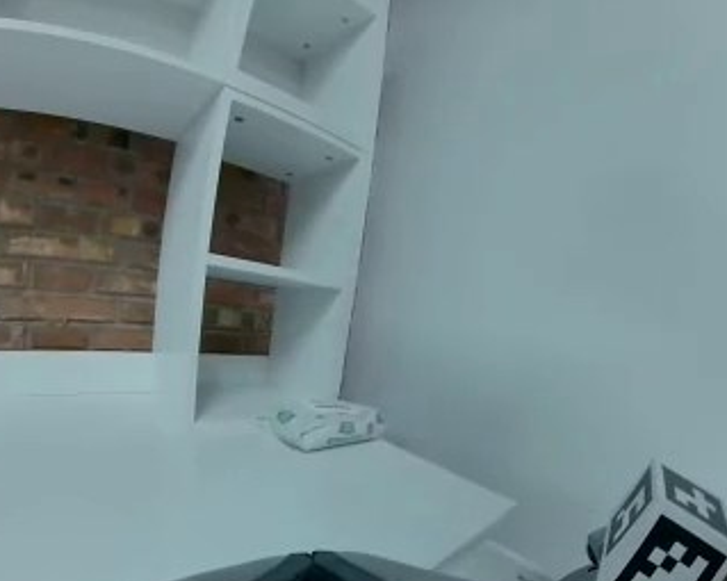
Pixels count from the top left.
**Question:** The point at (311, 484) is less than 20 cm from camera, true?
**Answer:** No

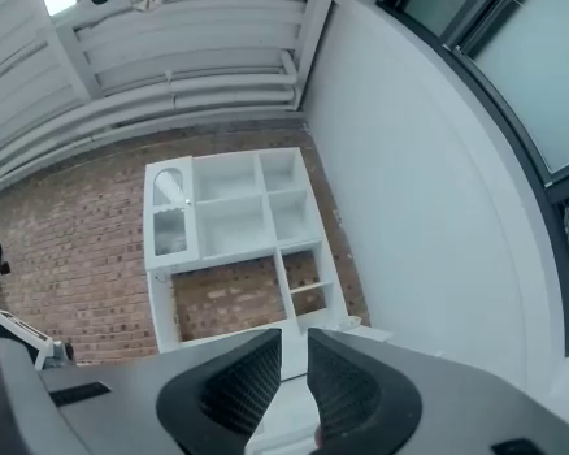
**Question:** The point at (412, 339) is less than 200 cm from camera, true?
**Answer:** Yes

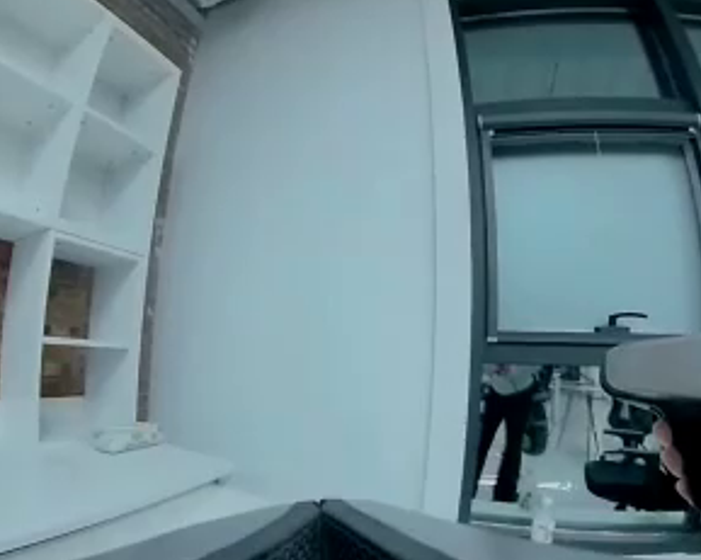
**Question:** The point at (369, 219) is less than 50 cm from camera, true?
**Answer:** No

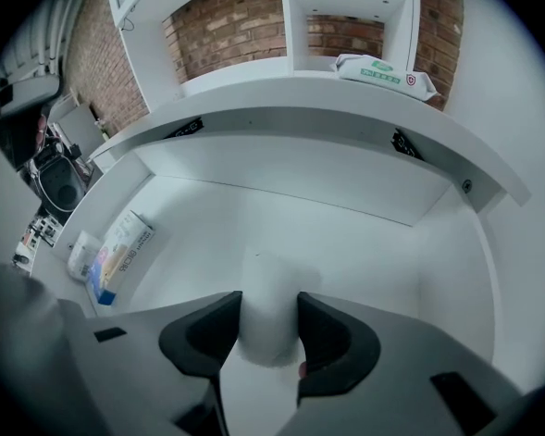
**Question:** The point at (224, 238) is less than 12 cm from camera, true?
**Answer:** No

